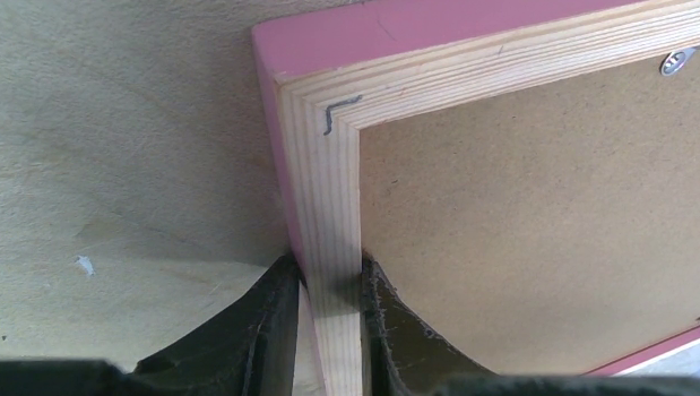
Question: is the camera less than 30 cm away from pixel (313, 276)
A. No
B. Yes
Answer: B

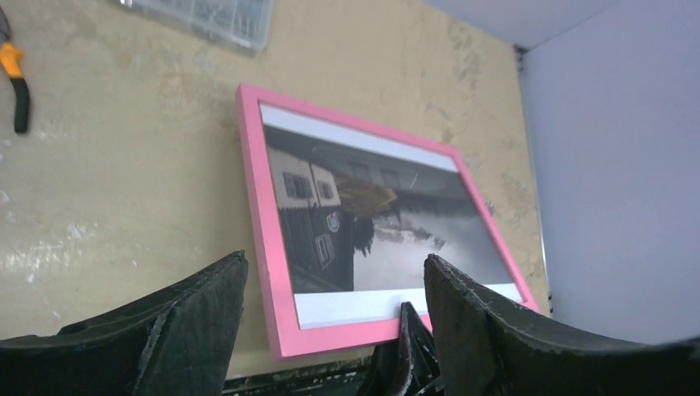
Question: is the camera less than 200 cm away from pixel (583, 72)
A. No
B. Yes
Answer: B

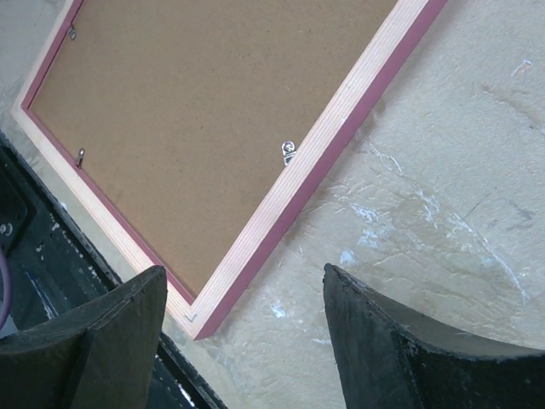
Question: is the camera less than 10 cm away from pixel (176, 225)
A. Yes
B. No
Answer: B

